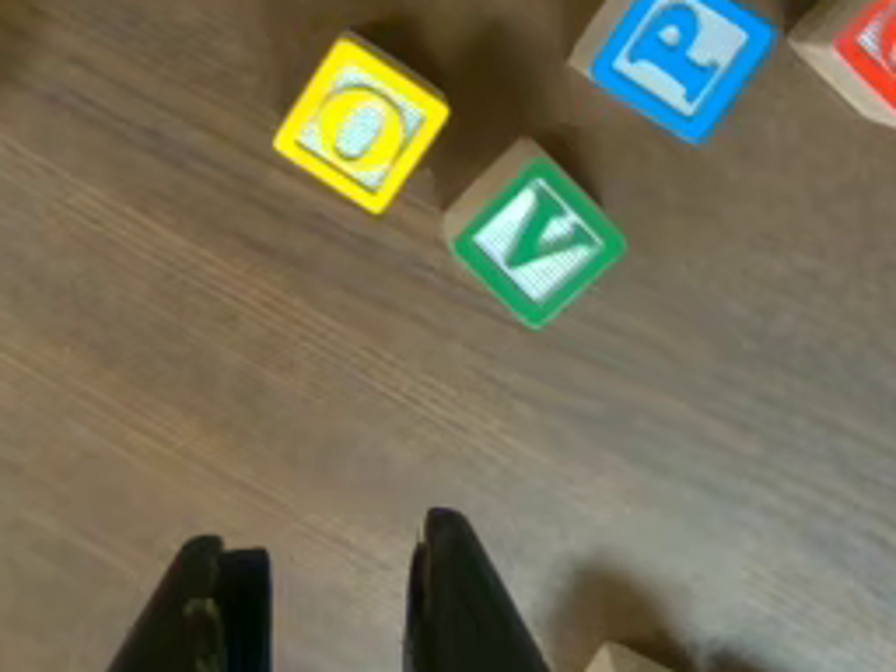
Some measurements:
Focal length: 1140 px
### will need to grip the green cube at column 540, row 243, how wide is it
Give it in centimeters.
3.5cm.

